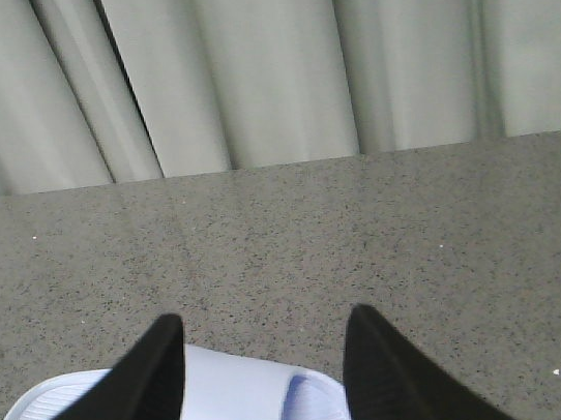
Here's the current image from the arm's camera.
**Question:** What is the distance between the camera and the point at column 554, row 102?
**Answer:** 57.5 cm

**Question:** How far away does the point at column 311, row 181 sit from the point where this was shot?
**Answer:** 59.6 cm

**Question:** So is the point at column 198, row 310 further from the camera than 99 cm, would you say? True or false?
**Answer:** False

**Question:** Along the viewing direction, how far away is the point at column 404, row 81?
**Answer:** 58.2 cm

